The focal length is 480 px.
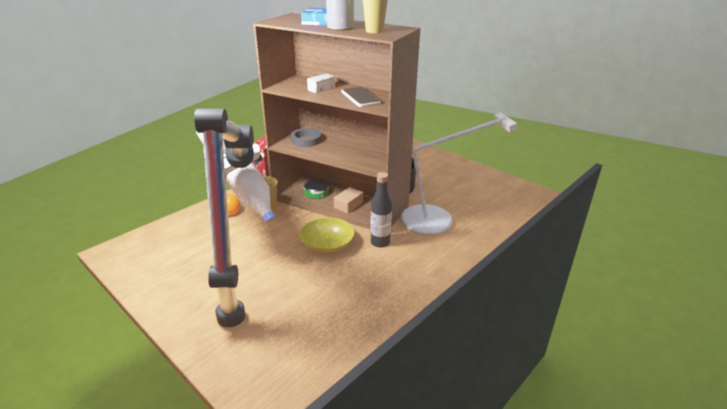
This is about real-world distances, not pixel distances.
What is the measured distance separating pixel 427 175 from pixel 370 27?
0.698 metres

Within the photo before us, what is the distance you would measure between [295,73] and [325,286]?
729 mm

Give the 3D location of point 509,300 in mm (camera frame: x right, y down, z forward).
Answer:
(424, 278, 1392)

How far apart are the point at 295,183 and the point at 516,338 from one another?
934mm

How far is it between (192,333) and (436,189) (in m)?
0.963

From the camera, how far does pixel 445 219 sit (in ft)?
5.047

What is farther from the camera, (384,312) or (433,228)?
(433,228)

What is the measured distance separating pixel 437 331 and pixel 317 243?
512 millimetres

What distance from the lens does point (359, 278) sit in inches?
51.91

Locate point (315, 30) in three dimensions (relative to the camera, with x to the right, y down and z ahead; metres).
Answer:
(-0.130, -0.468, 1.293)

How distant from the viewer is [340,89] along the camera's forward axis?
147.0cm

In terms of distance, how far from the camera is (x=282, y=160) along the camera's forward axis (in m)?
1.653

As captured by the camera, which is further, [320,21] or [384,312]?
[320,21]

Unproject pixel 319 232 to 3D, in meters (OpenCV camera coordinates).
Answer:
(-0.137, 0.086, 1.487)

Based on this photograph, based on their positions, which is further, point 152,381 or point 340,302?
point 152,381

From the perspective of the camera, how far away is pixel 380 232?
140.9 cm

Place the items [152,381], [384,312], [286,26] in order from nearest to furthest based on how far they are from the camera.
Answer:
[384,312] < [286,26] < [152,381]

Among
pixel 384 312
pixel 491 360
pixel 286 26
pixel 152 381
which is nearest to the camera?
pixel 384 312

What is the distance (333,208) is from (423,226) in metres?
0.312

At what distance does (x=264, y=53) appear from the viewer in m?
1.428

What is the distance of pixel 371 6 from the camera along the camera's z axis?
48.51 inches

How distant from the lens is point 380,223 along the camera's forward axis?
1392 mm

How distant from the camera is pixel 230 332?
1.150 metres
